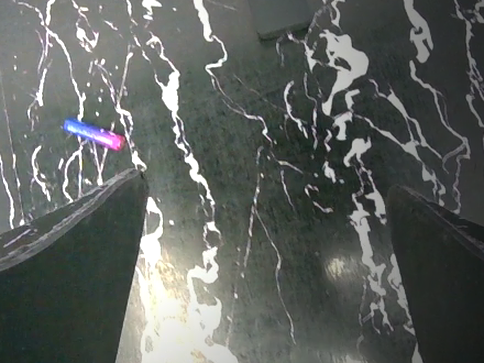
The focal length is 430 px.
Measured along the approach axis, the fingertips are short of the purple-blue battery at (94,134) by 11.8 cm.
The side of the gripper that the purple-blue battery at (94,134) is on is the left.
